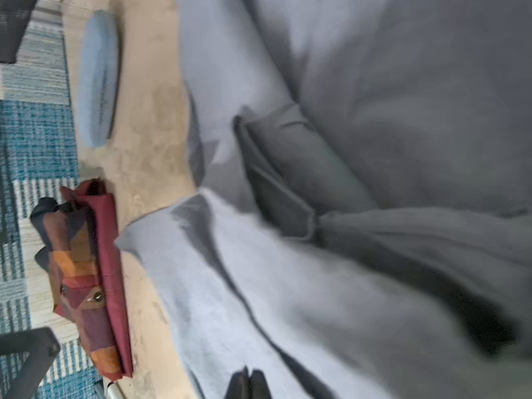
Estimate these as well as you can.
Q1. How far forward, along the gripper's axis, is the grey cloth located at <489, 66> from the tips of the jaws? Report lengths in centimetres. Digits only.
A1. 5.3

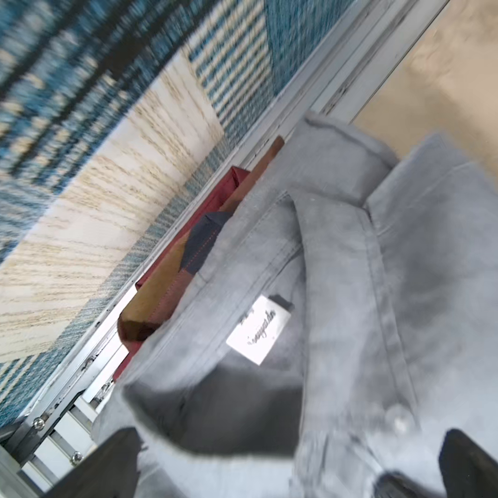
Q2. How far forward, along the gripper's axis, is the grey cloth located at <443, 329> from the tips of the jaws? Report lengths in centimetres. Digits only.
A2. 5.2

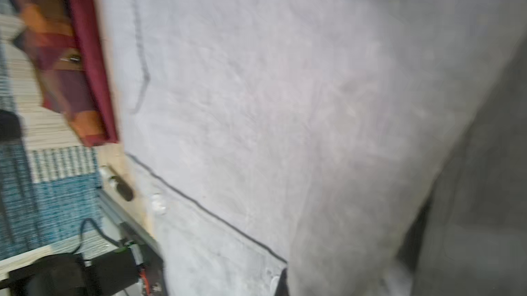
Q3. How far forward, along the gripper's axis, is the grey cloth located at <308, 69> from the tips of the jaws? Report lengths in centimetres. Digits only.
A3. 3.7

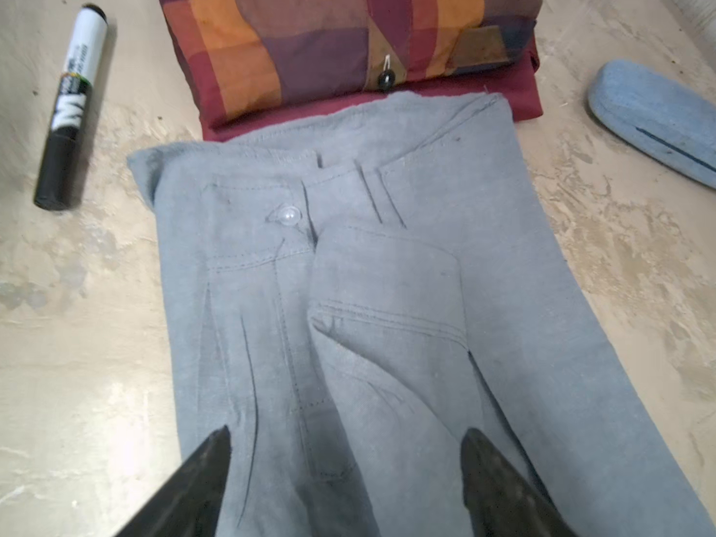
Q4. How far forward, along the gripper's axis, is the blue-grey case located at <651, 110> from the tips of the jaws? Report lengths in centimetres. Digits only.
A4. 22.4

